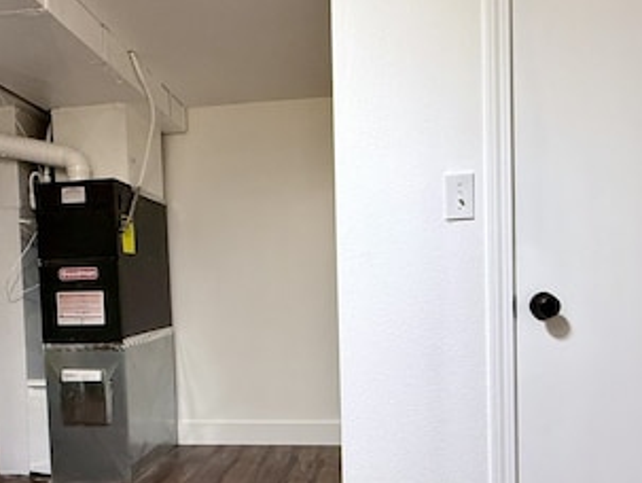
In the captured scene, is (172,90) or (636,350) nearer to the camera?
(636,350)

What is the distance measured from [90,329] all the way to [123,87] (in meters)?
1.27

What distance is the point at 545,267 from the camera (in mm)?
1390

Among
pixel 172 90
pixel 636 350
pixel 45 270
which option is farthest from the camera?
pixel 172 90

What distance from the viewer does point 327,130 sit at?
3.67m

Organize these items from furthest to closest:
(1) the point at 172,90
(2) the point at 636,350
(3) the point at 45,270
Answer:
(1) the point at 172,90 > (3) the point at 45,270 > (2) the point at 636,350

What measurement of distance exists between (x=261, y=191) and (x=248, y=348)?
1.03m

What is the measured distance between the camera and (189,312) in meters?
3.62

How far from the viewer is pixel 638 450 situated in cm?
133

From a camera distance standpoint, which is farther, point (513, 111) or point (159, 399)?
point (159, 399)

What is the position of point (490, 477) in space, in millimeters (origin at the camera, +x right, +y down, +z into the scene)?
(418, 592, 1324)

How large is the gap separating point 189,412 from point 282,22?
7.87 ft

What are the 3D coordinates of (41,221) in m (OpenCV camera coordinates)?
(-1.46, -0.09, 2.81)

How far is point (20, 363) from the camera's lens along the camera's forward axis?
114 inches

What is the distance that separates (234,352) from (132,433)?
3.08ft

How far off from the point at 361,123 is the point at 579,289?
67 cm

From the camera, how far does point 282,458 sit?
312cm

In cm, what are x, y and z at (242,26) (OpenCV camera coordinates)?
(-37, -95, 266)

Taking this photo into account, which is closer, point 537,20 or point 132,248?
point 537,20

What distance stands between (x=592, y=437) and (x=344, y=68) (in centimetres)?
110

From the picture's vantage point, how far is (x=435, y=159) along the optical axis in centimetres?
141

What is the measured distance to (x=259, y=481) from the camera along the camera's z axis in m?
2.70

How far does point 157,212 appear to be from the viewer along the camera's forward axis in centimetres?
345
